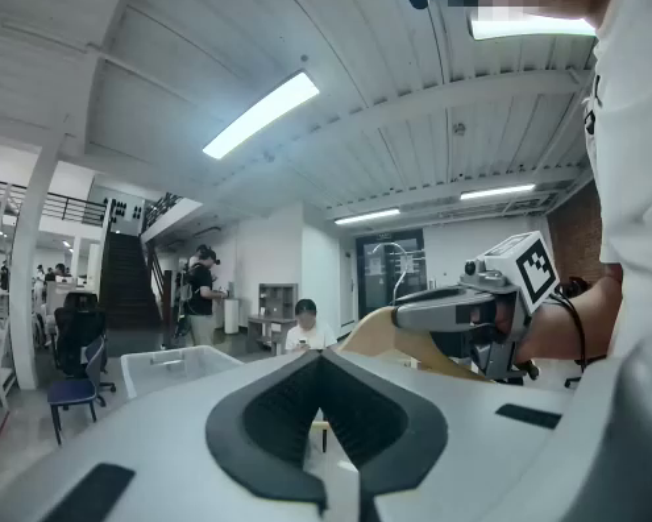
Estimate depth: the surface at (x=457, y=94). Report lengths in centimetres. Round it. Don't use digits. one hundred twenty centimetres
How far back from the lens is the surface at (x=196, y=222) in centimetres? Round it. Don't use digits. four hundred twenty-four centimetres
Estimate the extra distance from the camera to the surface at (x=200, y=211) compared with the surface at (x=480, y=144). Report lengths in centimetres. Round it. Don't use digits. one hundred thirty-two centimetres
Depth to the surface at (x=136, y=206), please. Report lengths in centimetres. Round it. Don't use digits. six hundred forty-two centimetres
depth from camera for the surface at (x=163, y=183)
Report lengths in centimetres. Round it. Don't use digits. two hundred twenty-two centimetres
